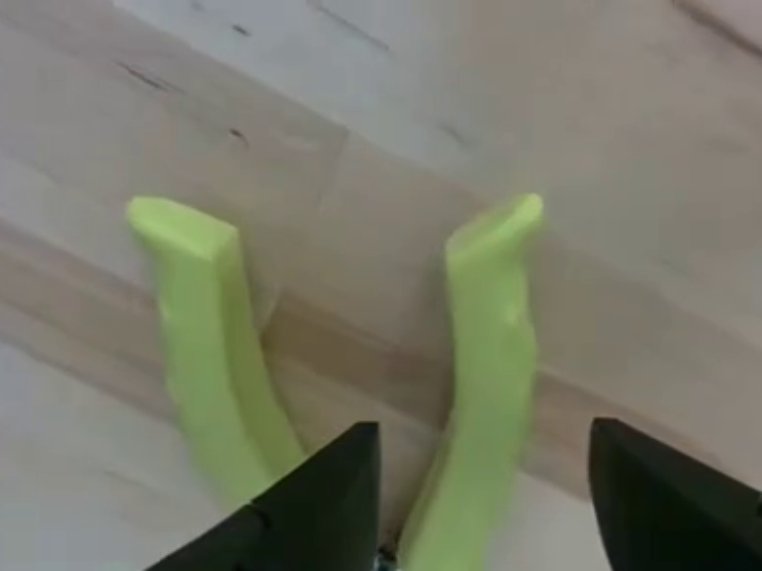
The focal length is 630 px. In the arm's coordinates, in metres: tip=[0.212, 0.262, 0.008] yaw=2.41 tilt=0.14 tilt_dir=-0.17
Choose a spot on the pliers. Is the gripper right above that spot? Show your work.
Pliers: pixel (490, 390)
Where the gripper would land: (498, 452)
Error right in the picture ≈ -0.001 m
Error up in the picture ≈ 0.014 m
Picture right, in the arm's axes = (cos(yaw), sin(yaw)) = (cos(2.41), sin(2.41)) = (-0.744, 0.668)
Picture up, in the arm's axes = (-sin(yaw), cos(yaw)) = (-0.668, -0.744)
Move = error right × picture right + error up × picture up = -0.001 × (-0.744, 0.668) + 0.014 × (-0.668, -0.744) = (-0.009, -0.011) m
Goal = tip + move = (0.212, 0.262) + (-0.009, -0.011) = (0.203, 0.251) m
Length of the move = √((-0.009)² + (-0.011)²) = 0.014 m
Lined up (within 0.02 m)? 0.014 < 0.02, so yes
